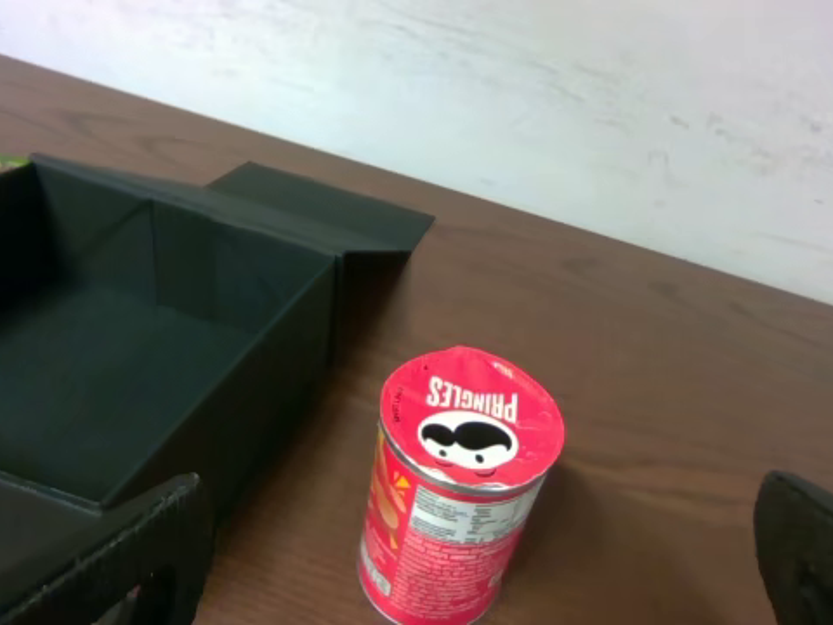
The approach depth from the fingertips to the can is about 8.1 cm.
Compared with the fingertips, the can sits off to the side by 0.2 cm to the left.
